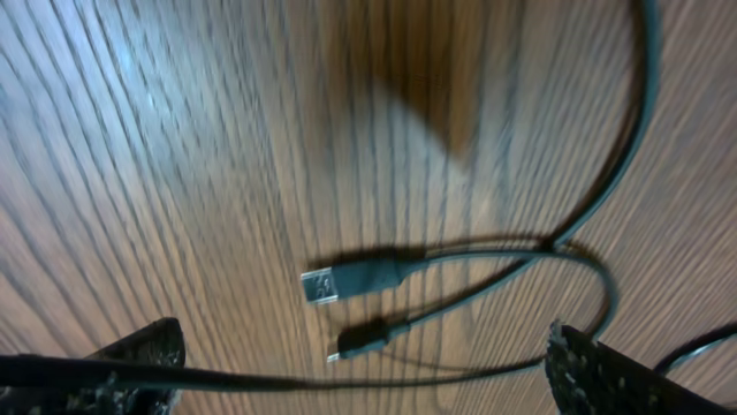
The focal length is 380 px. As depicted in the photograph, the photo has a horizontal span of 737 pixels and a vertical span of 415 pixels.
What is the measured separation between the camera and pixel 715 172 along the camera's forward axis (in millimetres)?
130

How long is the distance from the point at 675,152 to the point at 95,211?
20.2cm

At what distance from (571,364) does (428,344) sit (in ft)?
0.359

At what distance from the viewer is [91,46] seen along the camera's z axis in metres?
0.100

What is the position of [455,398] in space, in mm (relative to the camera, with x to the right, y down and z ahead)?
(51, 113, 221)

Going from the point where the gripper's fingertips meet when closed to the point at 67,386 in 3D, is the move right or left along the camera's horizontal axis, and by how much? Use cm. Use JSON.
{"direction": "left", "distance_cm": 4.9}

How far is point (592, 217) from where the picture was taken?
140 mm

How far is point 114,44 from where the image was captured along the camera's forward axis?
0.100 m

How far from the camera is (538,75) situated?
0.108 meters

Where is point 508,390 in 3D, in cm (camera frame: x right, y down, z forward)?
(8.1, 10.6, 21.7)

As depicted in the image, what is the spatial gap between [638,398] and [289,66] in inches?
4.27

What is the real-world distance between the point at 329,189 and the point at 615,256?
121 millimetres

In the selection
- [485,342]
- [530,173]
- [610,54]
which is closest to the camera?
[610,54]

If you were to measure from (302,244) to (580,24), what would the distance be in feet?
0.374

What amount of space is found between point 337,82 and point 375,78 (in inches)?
0.43

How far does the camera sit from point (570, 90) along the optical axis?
11.1 centimetres

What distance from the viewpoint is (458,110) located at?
0.374 ft

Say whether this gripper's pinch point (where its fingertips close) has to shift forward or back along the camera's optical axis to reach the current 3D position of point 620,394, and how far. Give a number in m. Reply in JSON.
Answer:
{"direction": "back", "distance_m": 0.027}

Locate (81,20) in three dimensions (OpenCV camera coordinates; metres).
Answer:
(-0.075, -0.049, 0.096)

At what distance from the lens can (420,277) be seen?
0.158 m

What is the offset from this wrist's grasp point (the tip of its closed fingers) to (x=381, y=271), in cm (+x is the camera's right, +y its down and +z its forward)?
(0.6, -0.8, 5.6)

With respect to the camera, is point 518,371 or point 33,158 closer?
point 33,158

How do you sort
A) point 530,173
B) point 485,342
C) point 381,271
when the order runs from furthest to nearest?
point 485,342
point 381,271
point 530,173

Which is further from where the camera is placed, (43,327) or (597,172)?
(43,327)

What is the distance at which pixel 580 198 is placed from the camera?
13.5cm

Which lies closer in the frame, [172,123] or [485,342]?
[172,123]

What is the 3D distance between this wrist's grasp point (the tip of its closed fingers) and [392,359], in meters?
0.109
